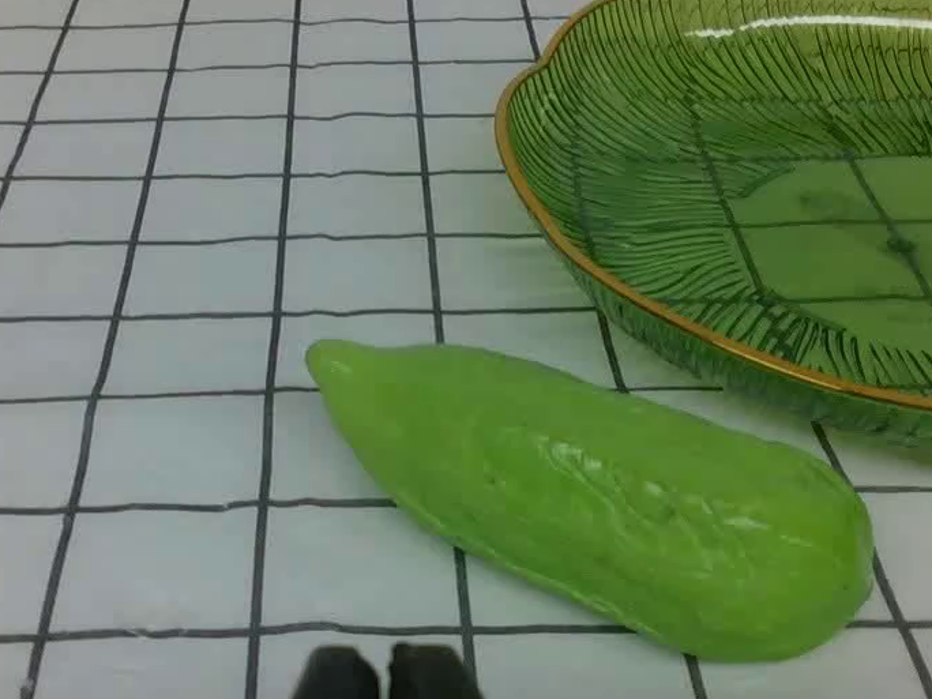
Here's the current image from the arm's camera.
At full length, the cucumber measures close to 12.0 centimeters.
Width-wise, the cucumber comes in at 4.6 centimeters.
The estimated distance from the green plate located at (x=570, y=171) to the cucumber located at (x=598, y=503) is 17.3 centimeters.
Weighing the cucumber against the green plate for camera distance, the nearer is the cucumber.
